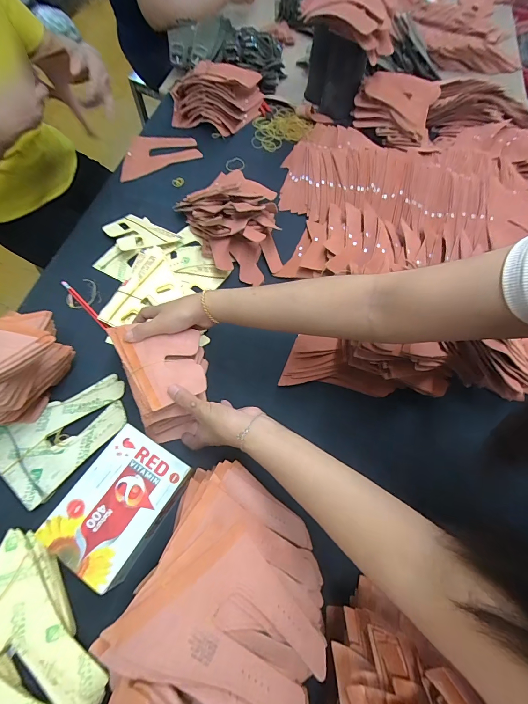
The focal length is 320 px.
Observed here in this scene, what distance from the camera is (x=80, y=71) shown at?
673 mm

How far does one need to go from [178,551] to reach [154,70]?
146.7 centimetres

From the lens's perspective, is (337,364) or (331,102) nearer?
(337,364)

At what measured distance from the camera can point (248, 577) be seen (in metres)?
0.31

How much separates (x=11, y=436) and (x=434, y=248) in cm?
75.5

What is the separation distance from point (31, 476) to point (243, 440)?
0.31 meters

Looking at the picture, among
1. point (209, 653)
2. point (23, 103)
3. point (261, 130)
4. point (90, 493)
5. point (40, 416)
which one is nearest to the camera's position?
point (209, 653)

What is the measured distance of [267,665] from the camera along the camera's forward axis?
0.30 metres

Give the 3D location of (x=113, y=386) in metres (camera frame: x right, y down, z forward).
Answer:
(-0.238, 0.055, 0.504)

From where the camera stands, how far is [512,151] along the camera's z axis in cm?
71.4

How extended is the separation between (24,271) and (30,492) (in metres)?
1.42

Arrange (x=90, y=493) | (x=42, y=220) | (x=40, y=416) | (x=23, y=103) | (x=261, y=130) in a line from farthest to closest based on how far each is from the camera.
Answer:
1. (x=42, y=220)
2. (x=261, y=130)
3. (x=23, y=103)
4. (x=40, y=416)
5. (x=90, y=493)

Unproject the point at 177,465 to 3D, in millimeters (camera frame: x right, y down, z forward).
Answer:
(-111, 146, 409)

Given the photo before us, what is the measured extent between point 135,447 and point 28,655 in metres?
0.25

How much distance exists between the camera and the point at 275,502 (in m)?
0.40

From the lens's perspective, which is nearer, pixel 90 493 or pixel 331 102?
pixel 90 493

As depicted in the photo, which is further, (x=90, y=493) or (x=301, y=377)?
(x=301, y=377)

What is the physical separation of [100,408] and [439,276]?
1.567 feet

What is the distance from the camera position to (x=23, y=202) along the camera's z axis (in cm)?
82.4

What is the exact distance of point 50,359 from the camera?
44.3 cm

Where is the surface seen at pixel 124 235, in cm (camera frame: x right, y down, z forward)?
(-27.1, -22.7, 61.8)

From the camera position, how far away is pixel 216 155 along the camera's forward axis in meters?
0.76

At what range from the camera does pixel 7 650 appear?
0.36m
